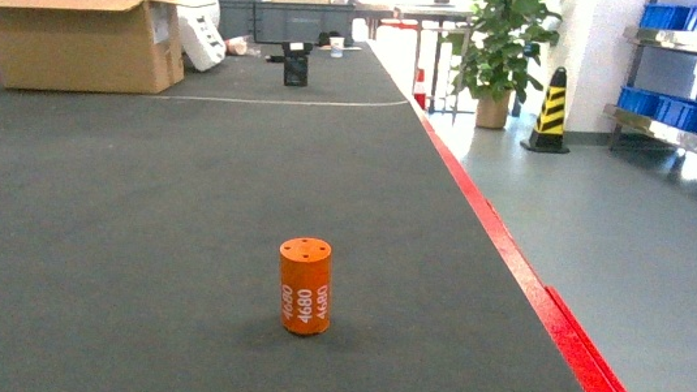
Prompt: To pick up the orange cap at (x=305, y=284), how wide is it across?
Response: Best guess: 4.3 centimetres.

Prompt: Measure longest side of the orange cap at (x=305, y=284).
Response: Around 8.8 centimetres, longest side.

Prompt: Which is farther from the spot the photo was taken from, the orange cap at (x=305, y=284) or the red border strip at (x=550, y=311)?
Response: The red border strip is farther.

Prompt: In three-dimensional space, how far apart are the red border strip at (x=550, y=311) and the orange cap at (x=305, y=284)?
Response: It comes to 25.9 centimetres.

